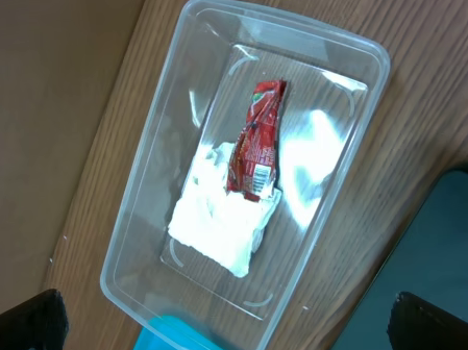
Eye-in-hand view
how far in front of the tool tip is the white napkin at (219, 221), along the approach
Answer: 277mm.
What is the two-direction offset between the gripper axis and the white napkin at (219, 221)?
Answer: Left 10mm, down 135mm.
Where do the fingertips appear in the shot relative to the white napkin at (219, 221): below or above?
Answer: Below.
